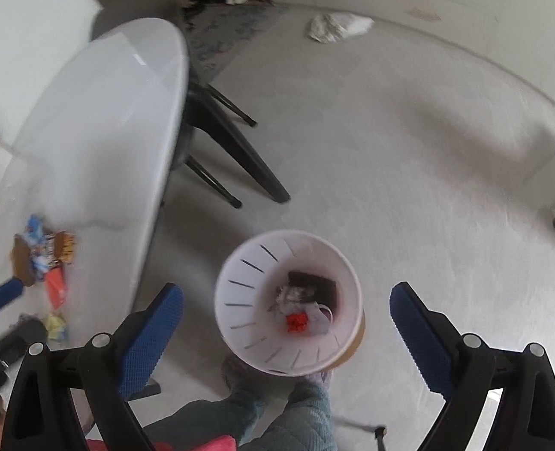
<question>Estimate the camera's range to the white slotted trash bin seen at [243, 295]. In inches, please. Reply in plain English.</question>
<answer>The z-distance from the camera to the white slotted trash bin seen at [243, 295] is 21.3 inches.</answer>
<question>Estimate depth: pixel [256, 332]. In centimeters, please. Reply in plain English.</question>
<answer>Pixel [256, 332] appears at a camera distance of 52.7 centimeters.</answer>
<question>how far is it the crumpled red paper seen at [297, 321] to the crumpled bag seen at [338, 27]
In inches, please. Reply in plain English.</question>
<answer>The distance of the crumpled red paper seen at [297, 321] from the crumpled bag seen at [338, 27] is about 60.4 inches.</answer>
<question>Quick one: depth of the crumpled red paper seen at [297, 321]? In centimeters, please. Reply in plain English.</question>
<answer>The z-distance from the camera to the crumpled red paper seen at [297, 321] is 58.7 centimeters.</answer>
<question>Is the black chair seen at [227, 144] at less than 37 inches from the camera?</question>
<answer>Yep</answer>
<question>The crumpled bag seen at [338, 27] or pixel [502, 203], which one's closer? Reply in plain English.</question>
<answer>Of pixel [502, 203] and the crumpled bag seen at [338, 27], the camera is closer to pixel [502, 203].</answer>
